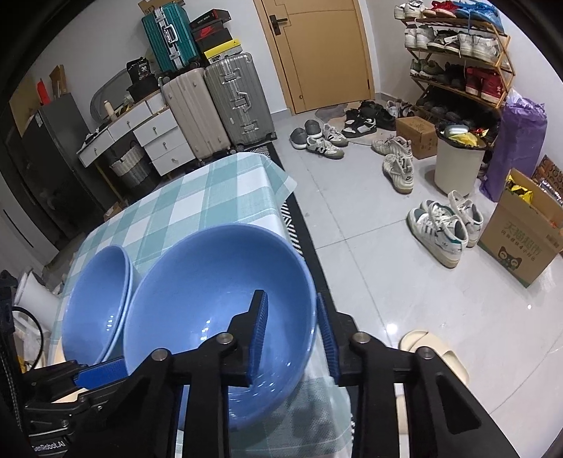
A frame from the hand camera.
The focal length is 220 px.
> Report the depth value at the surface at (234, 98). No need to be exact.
1.4 metres
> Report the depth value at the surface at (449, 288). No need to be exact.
0.6 metres
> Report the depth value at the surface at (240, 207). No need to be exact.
0.4 metres
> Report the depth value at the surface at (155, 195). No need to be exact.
0.5 metres
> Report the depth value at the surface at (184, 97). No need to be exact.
1.3 metres
